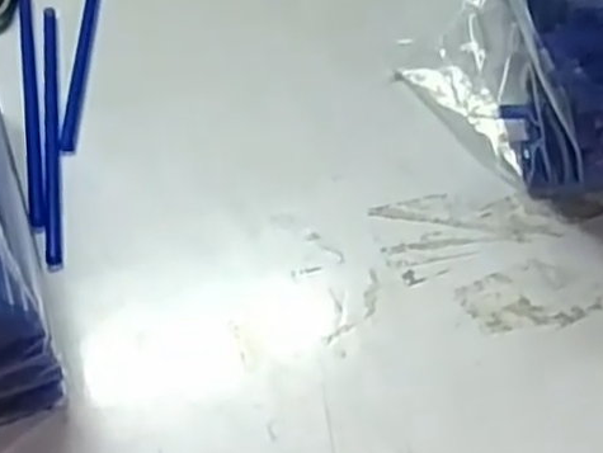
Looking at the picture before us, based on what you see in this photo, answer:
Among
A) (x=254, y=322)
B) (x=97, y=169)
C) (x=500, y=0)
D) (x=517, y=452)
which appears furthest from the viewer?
(x=500, y=0)

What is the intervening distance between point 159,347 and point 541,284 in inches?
7.88

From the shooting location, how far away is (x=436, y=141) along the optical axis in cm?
51.5

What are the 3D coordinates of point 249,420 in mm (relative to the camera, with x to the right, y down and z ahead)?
(-25, 91, 400)

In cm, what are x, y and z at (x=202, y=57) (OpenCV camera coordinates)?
(-6.5, -11.0, 55.9)

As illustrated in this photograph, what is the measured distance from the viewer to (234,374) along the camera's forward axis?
41.5 cm

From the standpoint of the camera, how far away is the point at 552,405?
406mm

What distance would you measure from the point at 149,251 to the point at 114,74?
0.147 metres

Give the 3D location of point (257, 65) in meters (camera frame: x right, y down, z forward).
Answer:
(-0.029, -0.105, 0.556)

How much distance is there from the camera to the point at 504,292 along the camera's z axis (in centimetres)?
44.5

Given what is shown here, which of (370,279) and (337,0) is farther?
(337,0)

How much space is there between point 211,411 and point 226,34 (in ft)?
0.902

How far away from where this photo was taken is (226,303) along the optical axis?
1.448ft

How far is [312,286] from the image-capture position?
1.472 feet

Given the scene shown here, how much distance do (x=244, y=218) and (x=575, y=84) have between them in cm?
18.9

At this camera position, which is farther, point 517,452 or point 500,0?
point 500,0

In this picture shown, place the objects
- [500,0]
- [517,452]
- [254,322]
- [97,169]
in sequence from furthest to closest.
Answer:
[500,0]
[97,169]
[254,322]
[517,452]

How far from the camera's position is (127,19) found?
585 mm

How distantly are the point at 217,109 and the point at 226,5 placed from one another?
103mm

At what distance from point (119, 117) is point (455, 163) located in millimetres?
206

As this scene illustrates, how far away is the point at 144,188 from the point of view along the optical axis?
49.0 cm

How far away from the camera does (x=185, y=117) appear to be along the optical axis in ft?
1.725
